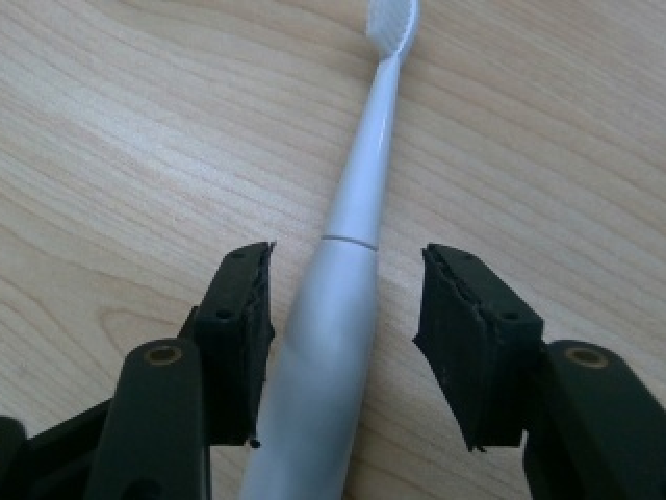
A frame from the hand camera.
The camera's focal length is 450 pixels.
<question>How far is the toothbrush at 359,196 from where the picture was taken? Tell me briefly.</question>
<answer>Around 12.6 centimeters.</answer>
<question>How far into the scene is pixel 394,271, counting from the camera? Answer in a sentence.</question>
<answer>It's roughly 13.6 centimeters from the lens.</answer>
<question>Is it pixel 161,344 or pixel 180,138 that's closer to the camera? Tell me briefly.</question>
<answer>Pixel 161,344, it seems.</answer>
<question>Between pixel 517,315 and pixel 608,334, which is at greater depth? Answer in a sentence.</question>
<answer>That would be pixel 608,334.</answer>
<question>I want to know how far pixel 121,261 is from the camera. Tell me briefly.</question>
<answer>13.1 centimeters, roughly.</answer>
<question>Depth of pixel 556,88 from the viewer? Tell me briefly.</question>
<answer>Estimated at 14.9 centimeters.</answer>
